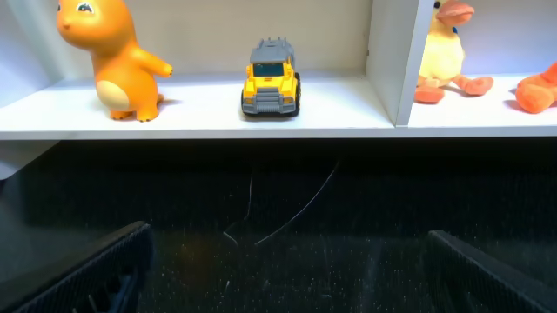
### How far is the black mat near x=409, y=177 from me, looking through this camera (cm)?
roughly 35.8 centimeters

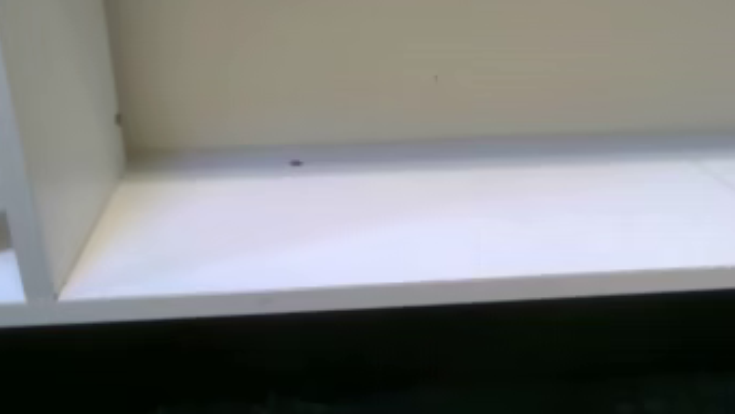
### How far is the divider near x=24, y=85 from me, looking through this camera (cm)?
roughly 27.9 centimeters

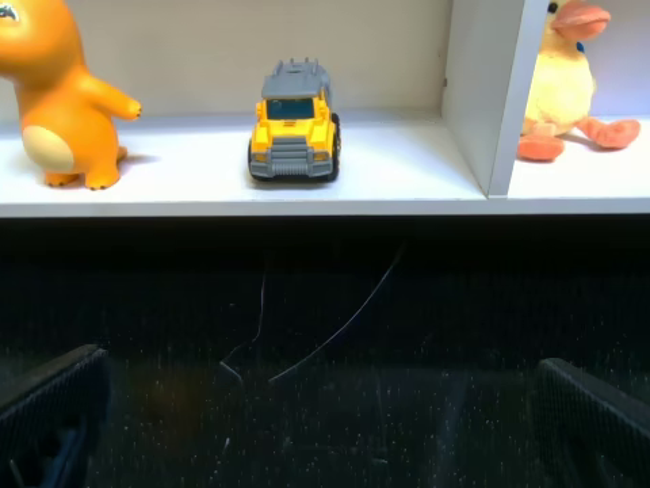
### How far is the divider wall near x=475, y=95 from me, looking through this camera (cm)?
roughly 32.1 centimeters

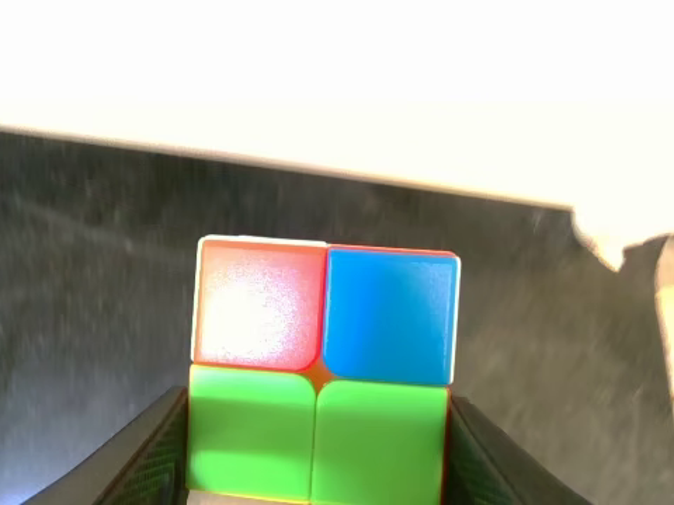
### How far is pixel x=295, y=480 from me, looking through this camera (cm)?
roughly 8.3 centimeters

